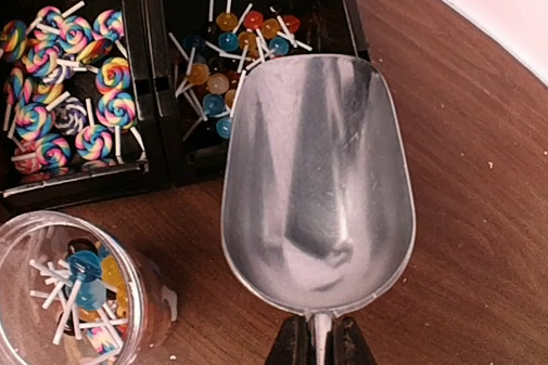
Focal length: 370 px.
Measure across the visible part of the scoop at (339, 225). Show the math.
True size ~ 5.7 cm
Edges: (221, 225), (413, 225)
Apparent size = 413 - 221 = 192 px
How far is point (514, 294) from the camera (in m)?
0.254
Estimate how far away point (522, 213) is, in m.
0.290
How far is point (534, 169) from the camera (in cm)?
31.6
